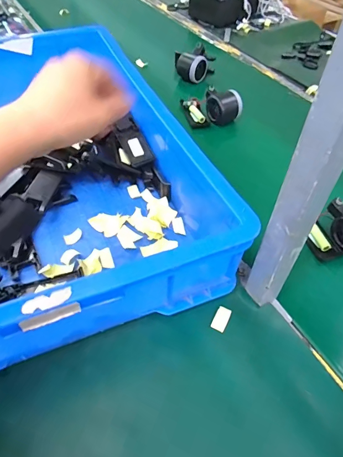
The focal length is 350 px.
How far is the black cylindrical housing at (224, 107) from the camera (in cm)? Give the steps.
Opposite edges: (224, 91), (224, 126)
Actual size ≈ 7.3 cm
Size in the image = 126 - 91 = 35 px
Distance from the camera = focal length · actual size / size in the image = 350 · 7.3 / 35 = 73.0 cm
